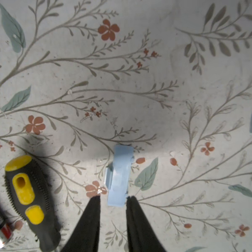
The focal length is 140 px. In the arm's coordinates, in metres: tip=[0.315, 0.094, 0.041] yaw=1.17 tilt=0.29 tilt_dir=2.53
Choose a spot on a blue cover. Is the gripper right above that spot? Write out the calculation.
Blue cover: at (119, 176)
Going straight down, the gripper lands at: (113, 174)
Gap right in the picture ~ 0.005 m
Gap up in the picture ~ -0.002 m
Picture right, in the arm's axes = (cos(yaw), sin(yaw)) = (cos(1.17), sin(1.17)) = (0.390, 0.921)
Picture up, in the arm's axes = (-sin(yaw), cos(yaw)) = (-0.921, 0.390)
Move = gap right * picture right + gap up * picture up = 0.005 * (0.390, 0.921) + (-0.002) * (-0.921, 0.390) = (0.004, 0.004) m
Goal = tip + move = (0.315, 0.094) + (0.004, 0.004) = (0.319, 0.098) m
Distance to move = sqrt(0.004**2 + 0.004**2) = 0.006 m
Lined up (within 0.02 m)? 0.006 < 0.02, so yes
